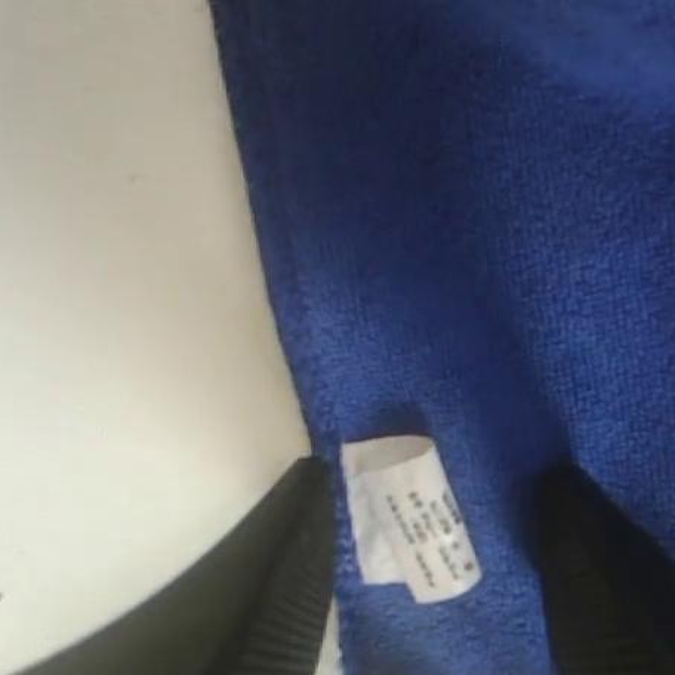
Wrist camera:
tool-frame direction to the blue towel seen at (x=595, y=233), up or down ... up
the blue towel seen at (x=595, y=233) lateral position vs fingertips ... 2.5 centimetres to the right
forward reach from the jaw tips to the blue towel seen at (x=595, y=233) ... 0.9 centimetres
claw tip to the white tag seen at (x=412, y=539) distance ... 0.6 centimetres
